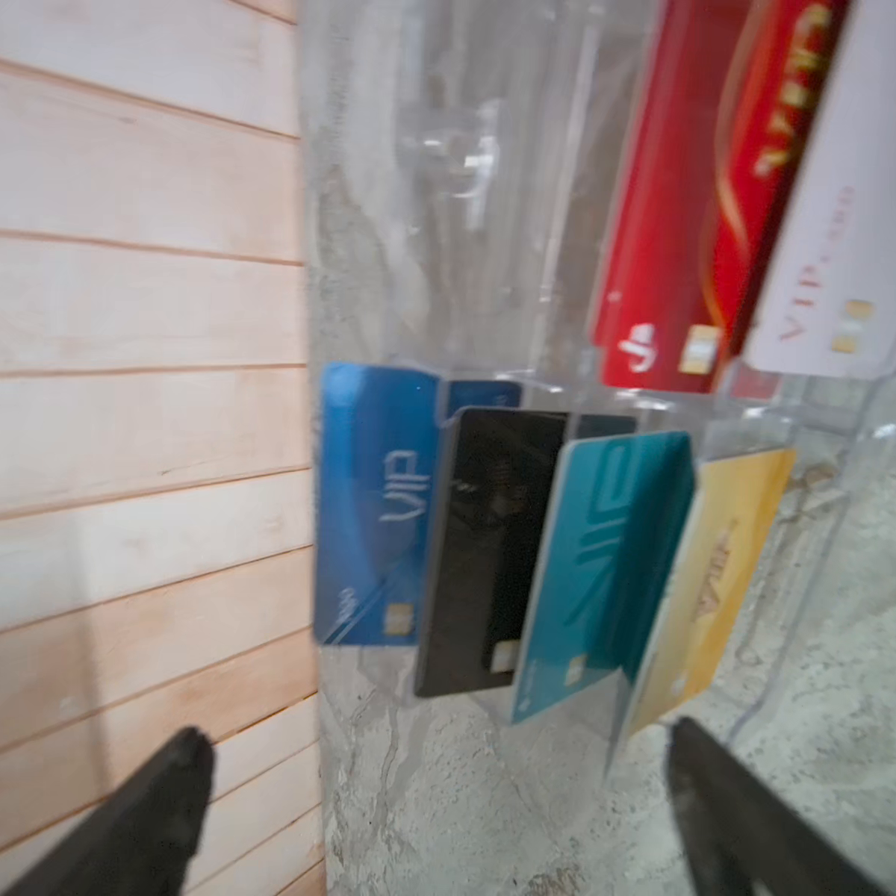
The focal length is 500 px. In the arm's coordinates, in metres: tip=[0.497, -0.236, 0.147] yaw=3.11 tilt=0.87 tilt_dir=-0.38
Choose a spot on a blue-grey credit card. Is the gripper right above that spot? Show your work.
Blue-grey credit card: at (382, 402)
Where the gripper would land: (702, 560)
Error right in the image ≈ -0.050 m
Error up in the image ≈ 0.055 m
Image right, in the arm's axes = (cos(yaw), sin(yaw)) = (cos(3.11), sin(3.11)) = (-1.000, 0.032)
Image up, in the arm's axes = (-sin(yaw), cos(yaw)) = (-0.032, -1.000)
Move = error right × image right + error up × image up = -0.050 × (-1.000, 0.032) + 0.055 × (-0.032, -1.000) = (0.048, -0.057) m
Target = tip + move = (0.497, -0.236) + (0.048, -0.057) = (0.545, -0.293) m
Length of the move = √(0.048² + (-0.057)²) = 0.075 m
Lined up (within 0.02 m)? 0.075 ≥ 0.02, so no
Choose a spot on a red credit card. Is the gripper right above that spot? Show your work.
Red credit card: at (741, 54)
Where the gripper would land: (702, 560)
Error right in the image ≈ 0.019 m
Error up in the image ≈ 0.122 m
Image right, in the arm's axes = (cos(yaw), sin(yaw)) = (cos(3.11), sin(3.11)) = (-1.000, 0.032)
Image up, in the arm's axes = (-sin(yaw), cos(yaw)) = (-0.032, -1.000)
Move = error right × image right + error up × image up = 0.019 × (-1.000, 0.032) + 0.122 × (-0.032, -1.000) = (-0.023, -0.121) m
Target = tip + move = (0.497, -0.236) + (-0.023, -0.121) = (0.474, -0.357) m
Length of the move = √((-0.023)² + (-0.121)²) = 0.123 m
Lined up (within 0.02 m)? 0.123 ≥ 0.02, so no
